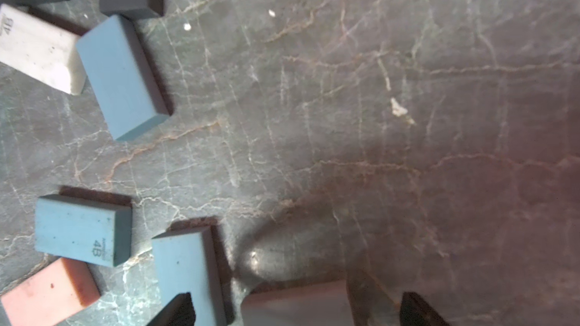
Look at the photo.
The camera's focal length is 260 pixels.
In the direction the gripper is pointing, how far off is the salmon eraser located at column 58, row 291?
2.1 centimetres
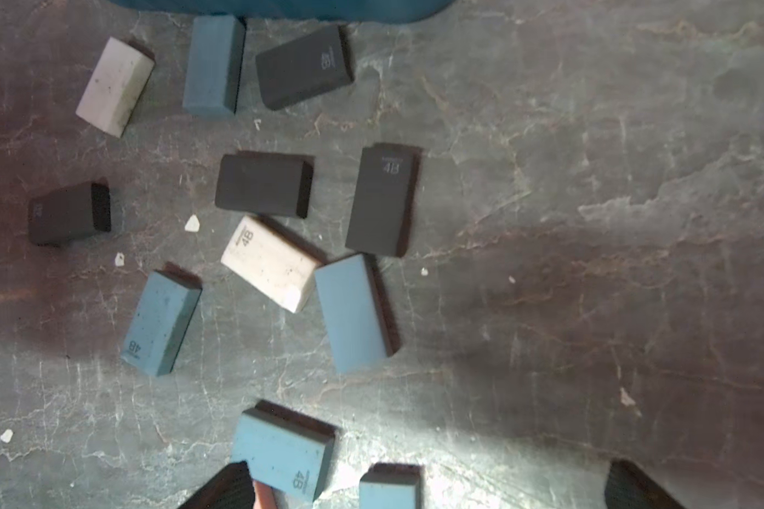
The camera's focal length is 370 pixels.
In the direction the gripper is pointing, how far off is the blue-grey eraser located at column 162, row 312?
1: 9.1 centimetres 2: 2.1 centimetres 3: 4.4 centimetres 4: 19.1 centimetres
1: 9.1 centimetres
